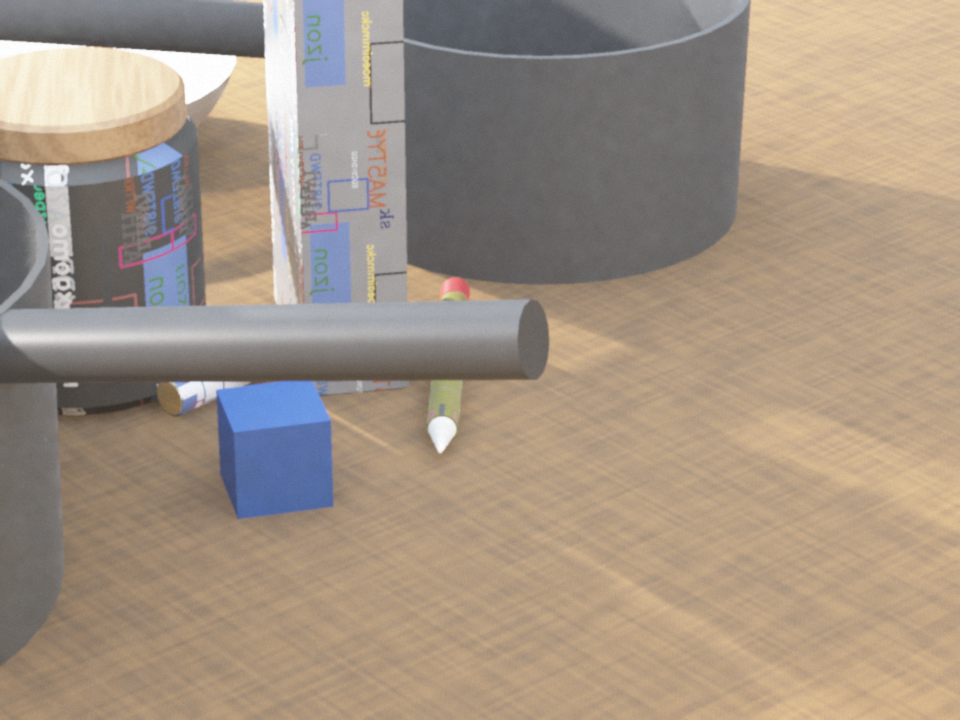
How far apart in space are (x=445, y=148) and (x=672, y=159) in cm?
8.9

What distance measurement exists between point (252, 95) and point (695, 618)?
494mm

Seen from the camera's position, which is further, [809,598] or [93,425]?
[93,425]

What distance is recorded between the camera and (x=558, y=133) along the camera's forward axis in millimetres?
1102

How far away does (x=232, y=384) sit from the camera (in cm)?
104.0

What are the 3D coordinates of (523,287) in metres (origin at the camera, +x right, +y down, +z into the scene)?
(0.017, -0.028, 1.129)

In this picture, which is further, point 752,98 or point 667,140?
point 752,98

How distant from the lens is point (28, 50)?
4.280 ft

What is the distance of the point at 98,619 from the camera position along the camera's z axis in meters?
0.905

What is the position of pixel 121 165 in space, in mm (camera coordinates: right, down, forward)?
(-124, -67, 993)

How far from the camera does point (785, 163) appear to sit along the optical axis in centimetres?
124.4

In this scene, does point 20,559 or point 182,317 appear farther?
point 20,559

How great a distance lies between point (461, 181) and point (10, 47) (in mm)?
286

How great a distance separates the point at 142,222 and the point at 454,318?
0.257 m

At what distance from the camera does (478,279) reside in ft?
3.725

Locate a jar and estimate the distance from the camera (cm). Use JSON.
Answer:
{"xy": [106, 187], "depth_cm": 99.0}

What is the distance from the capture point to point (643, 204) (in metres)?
1.126

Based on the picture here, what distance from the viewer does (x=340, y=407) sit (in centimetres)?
103.7
